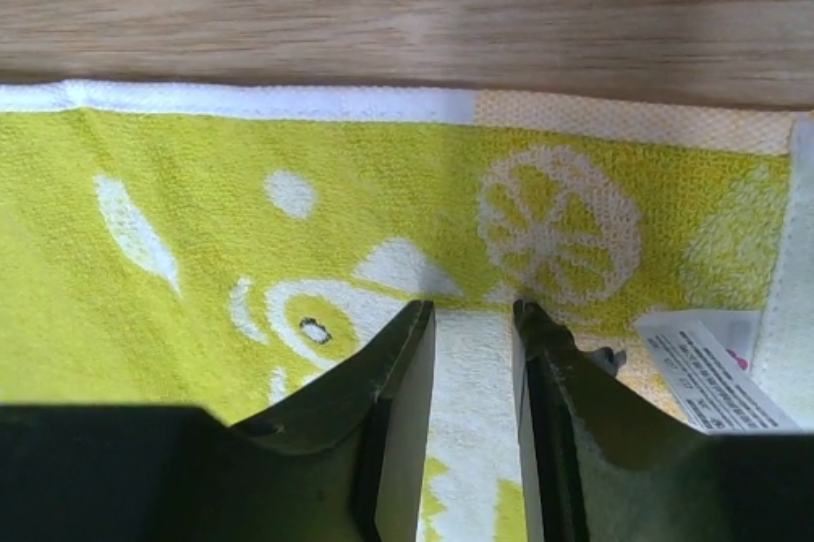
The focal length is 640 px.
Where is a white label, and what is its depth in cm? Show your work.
Location: (719, 397)
Edges: (684, 412), (735, 364)
Span in the image = sqrt((735 - 684)^2 + (412 - 364)^2) = 70 px
Physical span ≈ 1.3 cm
Distance = focal length * physical span / span in the image = 640 * 1.3 / 70 = 11.9 cm
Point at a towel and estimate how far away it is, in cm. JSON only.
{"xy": [177, 241], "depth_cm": 17.1}
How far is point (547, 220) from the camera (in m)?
0.130
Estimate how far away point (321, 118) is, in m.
0.134
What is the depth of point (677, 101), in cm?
11.0
